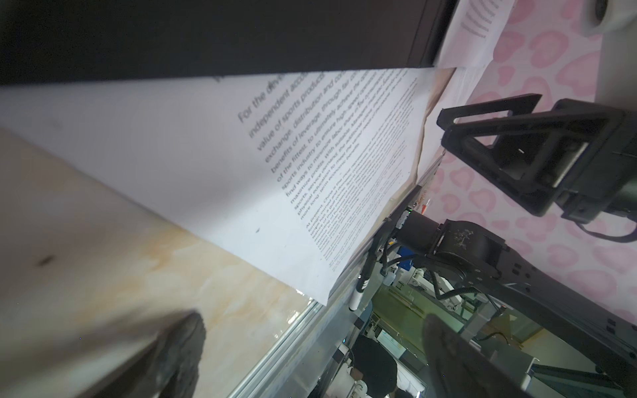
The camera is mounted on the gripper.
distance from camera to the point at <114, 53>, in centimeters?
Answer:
I'd estimate 4.0 centimeters.
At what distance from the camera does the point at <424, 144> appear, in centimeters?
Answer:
31.2 centimeters from the camera.
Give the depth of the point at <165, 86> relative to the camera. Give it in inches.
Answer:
1.9 inches or so.
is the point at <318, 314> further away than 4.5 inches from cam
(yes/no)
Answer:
yes
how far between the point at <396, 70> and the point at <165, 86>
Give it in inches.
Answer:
5.3 inches
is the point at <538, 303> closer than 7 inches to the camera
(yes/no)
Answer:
no
